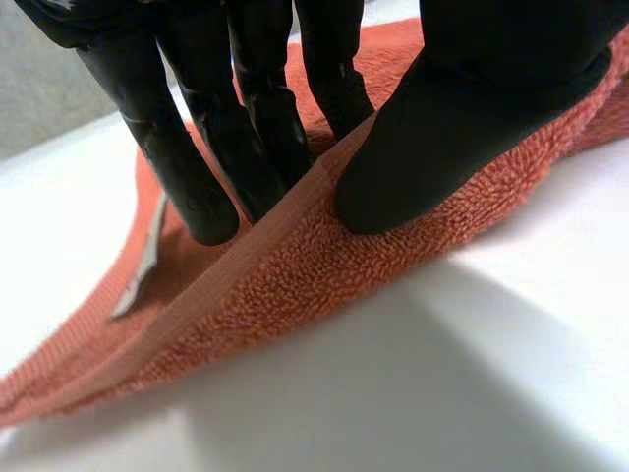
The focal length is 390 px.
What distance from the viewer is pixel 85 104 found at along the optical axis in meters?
0.602

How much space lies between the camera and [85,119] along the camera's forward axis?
0.609 metres

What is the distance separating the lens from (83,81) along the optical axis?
58.8cm

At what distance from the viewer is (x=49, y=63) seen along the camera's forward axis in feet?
1.843
